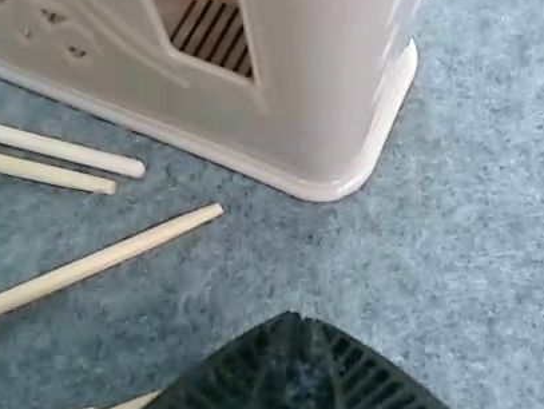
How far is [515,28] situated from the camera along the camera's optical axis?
0.201 meters

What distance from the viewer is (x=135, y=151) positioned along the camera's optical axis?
0.195 metres

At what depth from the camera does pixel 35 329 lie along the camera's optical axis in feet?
0.588

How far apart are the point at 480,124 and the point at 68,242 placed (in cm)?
13.2

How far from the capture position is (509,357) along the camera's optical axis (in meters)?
0.166

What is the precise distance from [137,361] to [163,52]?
86 millimetres

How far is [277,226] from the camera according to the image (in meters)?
0.184

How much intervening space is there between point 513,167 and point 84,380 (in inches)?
5.54

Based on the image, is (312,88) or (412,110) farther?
(412,110)

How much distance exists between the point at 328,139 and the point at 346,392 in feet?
0.230

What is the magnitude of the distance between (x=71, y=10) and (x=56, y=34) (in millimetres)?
18

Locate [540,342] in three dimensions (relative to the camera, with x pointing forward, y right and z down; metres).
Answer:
(0.167, 0.076, 0.039)

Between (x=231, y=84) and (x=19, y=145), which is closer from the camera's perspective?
(x=231, y=84)

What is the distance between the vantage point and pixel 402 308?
173 mm

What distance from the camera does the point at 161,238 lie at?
0.182 metres

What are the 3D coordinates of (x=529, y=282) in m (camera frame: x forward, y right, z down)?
(0.173, 0.075, 0.023)

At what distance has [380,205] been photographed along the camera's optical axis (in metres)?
0.184

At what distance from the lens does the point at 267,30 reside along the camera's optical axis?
4.50 inches

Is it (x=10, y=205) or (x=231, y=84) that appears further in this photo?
(x=10, y=205)

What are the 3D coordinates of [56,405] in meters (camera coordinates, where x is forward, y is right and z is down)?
(0.172, -0.058, 0.055)

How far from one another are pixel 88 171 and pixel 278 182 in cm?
5.9
